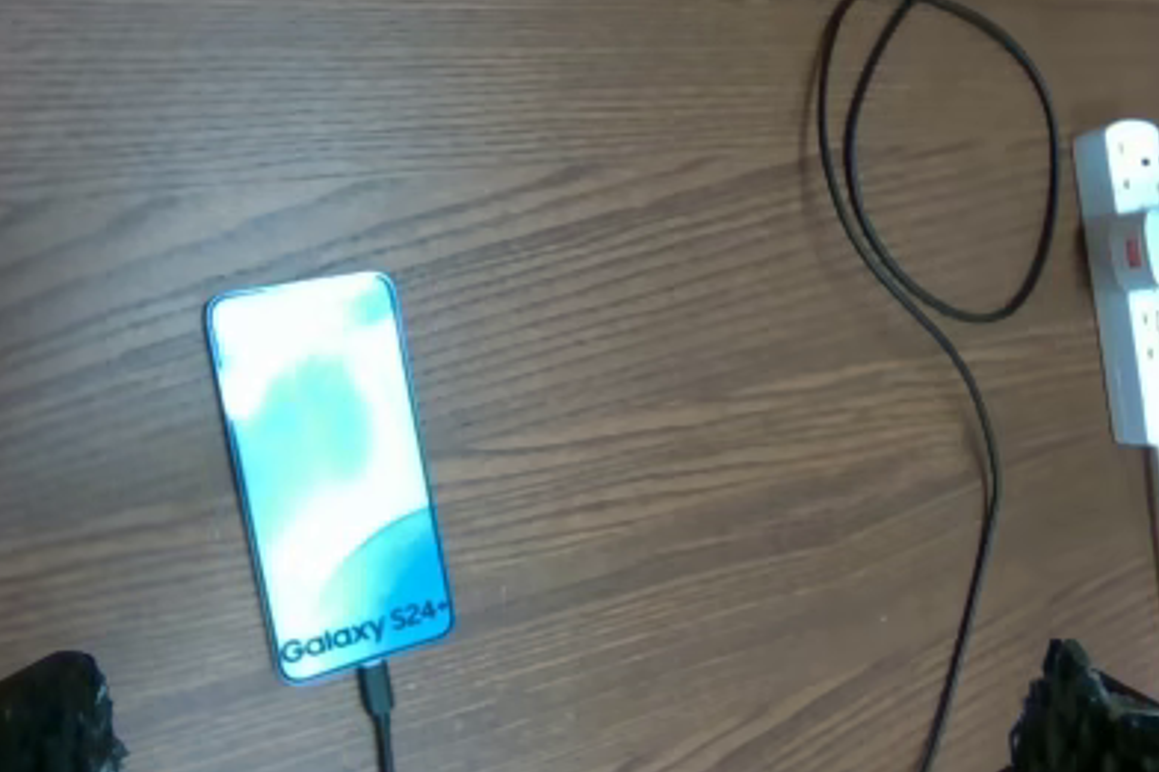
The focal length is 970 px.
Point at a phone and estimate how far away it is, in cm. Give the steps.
Location: (306, 335)
Opposite edges: (295, 283), (366, 661)
Size in pixels = √((366 - 295)² + (661 - 283)²) = 385 px
Real size ≈ 15.7 cm
Depth = focal length · real size / size in pixels = 970 · 15.7 / 385 = 39.6 cm
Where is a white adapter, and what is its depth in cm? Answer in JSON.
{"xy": [1148, 249], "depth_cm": 57.3}
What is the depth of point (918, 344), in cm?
55.1
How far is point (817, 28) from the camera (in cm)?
52.2
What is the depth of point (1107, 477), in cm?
62.6
